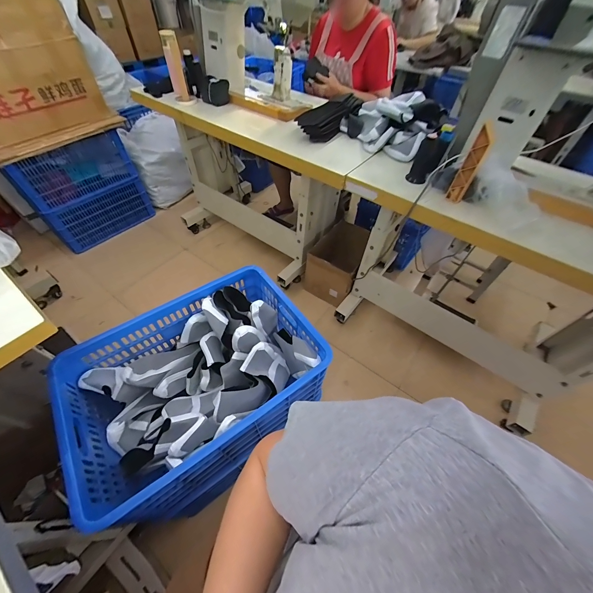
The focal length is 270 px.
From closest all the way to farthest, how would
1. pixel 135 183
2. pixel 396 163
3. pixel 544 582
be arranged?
pixel 544 582 < pixel 396 163 < pixel 135 183

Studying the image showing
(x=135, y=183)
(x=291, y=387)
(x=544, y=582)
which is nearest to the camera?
(x=544, y=582)

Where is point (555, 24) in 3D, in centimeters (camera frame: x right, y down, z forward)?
(57.0, -59.9, 58.7)

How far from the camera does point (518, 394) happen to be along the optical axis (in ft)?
3.715

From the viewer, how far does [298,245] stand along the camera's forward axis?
1.371 metres

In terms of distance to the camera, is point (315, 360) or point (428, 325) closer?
point (315, 360)

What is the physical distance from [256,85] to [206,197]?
0.641 meters

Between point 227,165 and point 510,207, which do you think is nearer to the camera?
point 510,207

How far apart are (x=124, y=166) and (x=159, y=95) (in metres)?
0.598

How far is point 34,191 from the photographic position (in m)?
1.379

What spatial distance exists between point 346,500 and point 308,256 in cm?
119.6

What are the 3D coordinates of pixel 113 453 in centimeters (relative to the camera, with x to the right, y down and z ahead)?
(-45.7, 39.1, 66.5)

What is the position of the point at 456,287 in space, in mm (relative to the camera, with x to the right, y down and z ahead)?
(944, -53, 1567)

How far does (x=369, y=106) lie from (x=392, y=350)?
1091 mm

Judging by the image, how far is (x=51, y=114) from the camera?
128.4cm

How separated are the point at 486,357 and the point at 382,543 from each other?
47.55 inches

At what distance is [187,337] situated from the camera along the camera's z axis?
81.4 centimetres

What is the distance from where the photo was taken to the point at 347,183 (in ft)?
2.783

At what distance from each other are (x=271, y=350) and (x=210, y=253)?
1.122m

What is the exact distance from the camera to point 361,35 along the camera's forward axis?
1196 millimetres

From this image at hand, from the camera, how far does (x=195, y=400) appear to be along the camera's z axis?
79.0 cm

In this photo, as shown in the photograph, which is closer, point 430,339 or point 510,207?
point 510,207

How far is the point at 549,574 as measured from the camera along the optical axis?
122 millimetres
